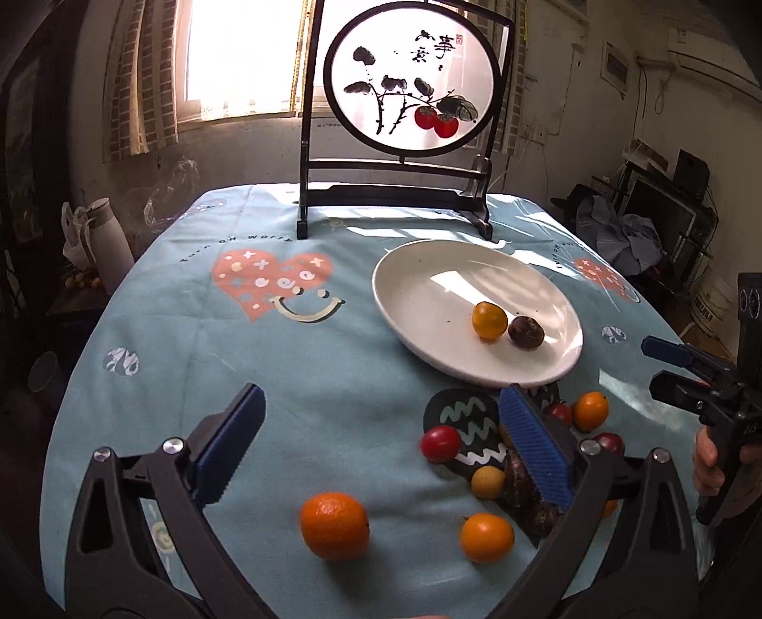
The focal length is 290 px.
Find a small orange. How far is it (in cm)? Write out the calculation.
Position in the image: (488, 319)
Edges: (483, 339), (495, 304)
Size in the image = √((495 − 483)² + (339 − 304)²) = 37 px
Actual size ≈ 3.7 cm
Distance from the camera = focal length × actual size / size in the image = 290 × 3.7 / 37 = 29.0 cm
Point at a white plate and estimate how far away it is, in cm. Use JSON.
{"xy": [427, 284], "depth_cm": 36.3}
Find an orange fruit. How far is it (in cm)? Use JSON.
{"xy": [334, 525], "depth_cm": 12.2}
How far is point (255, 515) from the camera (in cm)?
14.4
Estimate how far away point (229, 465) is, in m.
0.074
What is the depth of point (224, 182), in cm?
93.2
